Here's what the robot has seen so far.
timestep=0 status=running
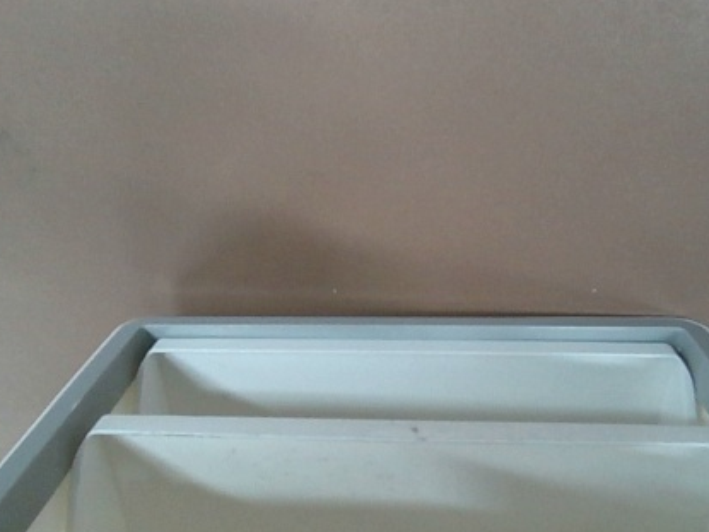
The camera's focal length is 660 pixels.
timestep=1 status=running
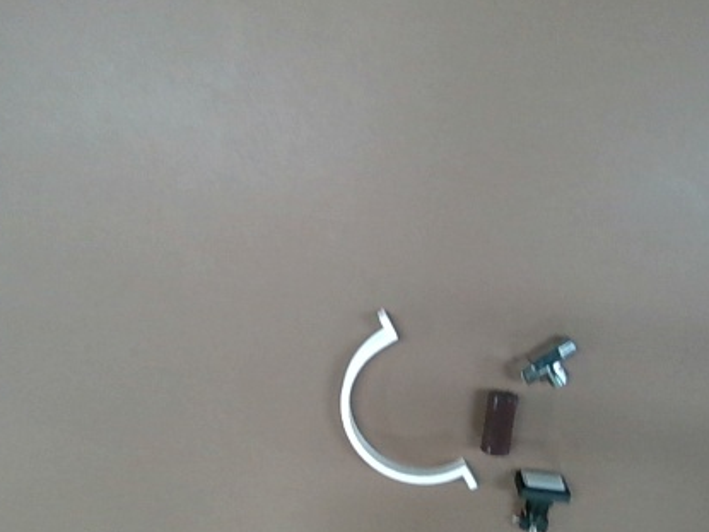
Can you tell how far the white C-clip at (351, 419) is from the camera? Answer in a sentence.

In this image, the depth of the white C-clip at (351, 419) is roughly 64.9 centimetres.

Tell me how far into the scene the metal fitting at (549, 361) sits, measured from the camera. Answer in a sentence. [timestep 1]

From the lens, the metal fitting at (549, 361) is about 63.1 centimetres away.

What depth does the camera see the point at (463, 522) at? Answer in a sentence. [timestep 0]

Seen from the camera, the point at (463, 522) lies at a depth of 25.5 centimetres.

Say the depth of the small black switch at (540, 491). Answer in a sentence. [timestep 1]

The depth at the small black switch at (540, 491) is 63.4 centimetres.

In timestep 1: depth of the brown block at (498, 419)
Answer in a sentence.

Measured from the camera, the brown block at (498, 419) is 63.5 centimetres away.

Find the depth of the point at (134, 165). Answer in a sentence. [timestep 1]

The distance between the lens and the point at (134, 165) is 65.2 centimetres.

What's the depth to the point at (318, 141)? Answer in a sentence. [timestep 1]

The point at (318, 141) has a depth from the camera of 64.2 centimetres.

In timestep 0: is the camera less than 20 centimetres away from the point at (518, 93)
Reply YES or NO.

NO.

